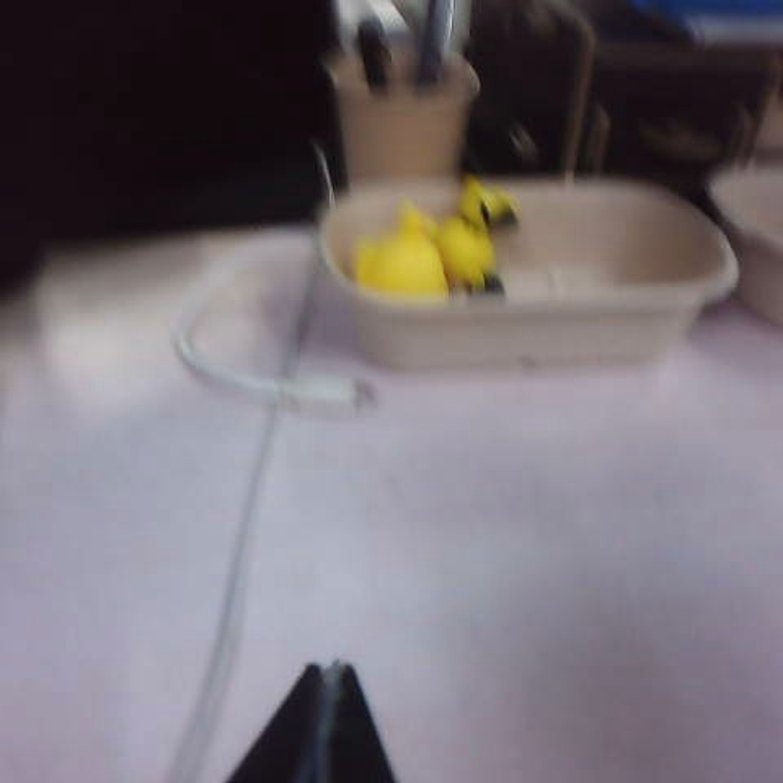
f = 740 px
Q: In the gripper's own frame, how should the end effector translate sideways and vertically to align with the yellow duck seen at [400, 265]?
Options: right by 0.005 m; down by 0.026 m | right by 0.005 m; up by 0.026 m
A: right by 0.005 m; down by 0.026 m
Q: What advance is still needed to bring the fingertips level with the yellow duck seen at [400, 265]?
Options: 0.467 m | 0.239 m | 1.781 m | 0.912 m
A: 0.239 m
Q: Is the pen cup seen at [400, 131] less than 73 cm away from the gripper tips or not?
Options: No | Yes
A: Yes
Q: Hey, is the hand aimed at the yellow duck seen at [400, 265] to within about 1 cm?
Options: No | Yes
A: No
